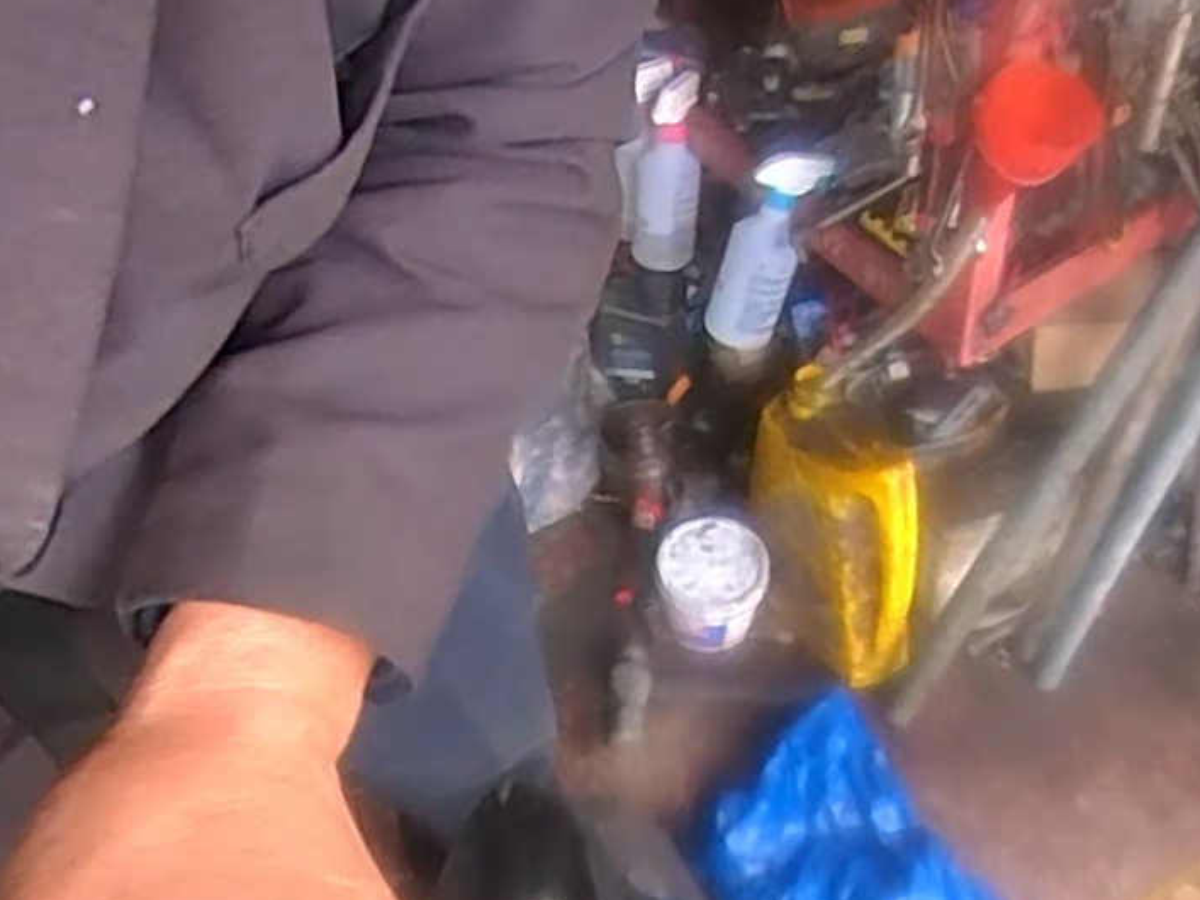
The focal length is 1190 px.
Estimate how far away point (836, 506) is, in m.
1.18
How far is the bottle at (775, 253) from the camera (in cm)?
121.6
